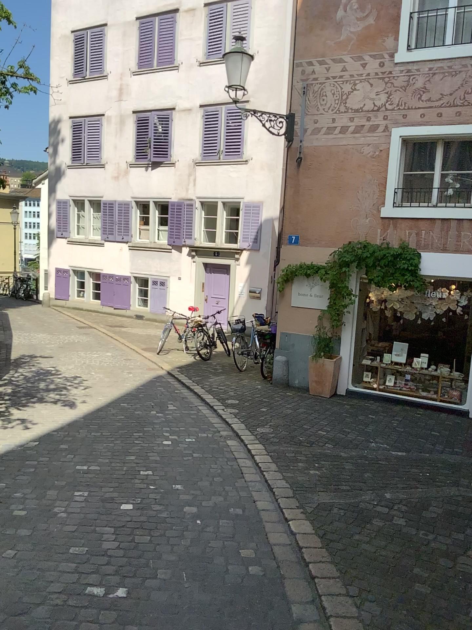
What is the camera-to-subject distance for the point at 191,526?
342 centimetres

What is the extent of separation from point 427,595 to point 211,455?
255cm

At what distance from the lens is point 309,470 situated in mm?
4668

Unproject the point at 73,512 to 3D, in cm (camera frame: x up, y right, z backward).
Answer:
(-132, -109, -348)

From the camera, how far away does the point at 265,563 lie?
3012 millimetres

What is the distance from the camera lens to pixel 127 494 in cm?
386

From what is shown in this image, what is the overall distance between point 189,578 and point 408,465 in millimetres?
2763

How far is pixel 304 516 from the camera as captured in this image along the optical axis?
3.67 metres

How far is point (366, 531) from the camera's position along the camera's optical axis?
3.47m

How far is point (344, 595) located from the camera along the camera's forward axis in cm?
269

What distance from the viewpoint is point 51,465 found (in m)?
4.36

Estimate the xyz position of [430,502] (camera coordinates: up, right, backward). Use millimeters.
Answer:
(-1440, 1474, -3984)

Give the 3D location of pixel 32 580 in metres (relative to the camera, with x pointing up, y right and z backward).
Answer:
(-1.34, -1.03, -2.62)

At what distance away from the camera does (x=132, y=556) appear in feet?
9.69
